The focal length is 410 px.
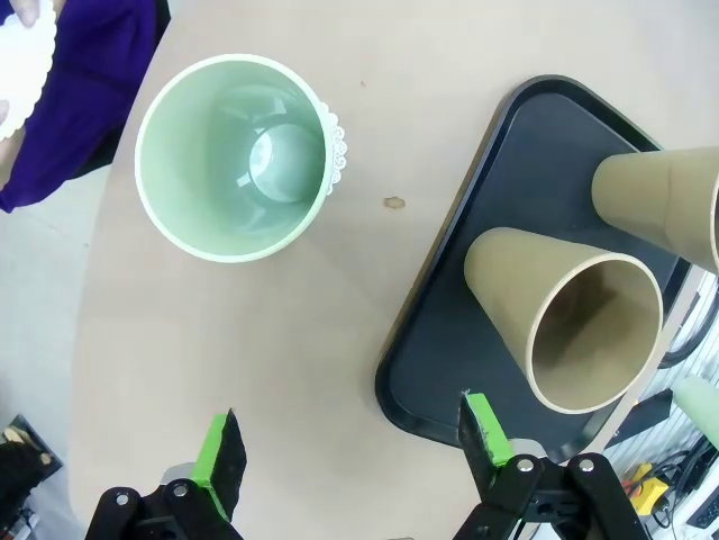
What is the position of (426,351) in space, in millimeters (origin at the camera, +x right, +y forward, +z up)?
(60, 347, -67)

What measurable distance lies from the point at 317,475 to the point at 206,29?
429mm

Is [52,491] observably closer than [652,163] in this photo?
No

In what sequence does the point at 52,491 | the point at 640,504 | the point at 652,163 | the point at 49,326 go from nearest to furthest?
1. the point at 652,163
2. the point at 640,504
3. the point at 49,326
4. the point at 52,491

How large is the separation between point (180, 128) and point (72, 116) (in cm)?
32.1

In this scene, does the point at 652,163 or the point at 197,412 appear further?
the point at 197,412

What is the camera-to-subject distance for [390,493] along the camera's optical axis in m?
0.393

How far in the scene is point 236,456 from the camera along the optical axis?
12.3 cm

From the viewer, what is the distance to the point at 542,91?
0.289 meters

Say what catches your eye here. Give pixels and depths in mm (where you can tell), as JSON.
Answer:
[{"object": "coaster", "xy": [336, 159]}, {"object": "mint cup", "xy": [231, 159], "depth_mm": 257}]

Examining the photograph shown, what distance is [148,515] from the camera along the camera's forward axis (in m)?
0.083

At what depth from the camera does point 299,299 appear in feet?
1.096

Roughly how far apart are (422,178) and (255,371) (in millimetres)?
220

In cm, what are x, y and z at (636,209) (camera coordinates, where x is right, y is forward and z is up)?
(20.1, 24.3, 4.7)

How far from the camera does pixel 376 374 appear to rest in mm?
339

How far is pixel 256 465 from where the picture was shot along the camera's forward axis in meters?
0.380

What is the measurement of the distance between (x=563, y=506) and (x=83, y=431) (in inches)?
19.10

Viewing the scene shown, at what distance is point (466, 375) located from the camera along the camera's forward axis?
35.4 cm
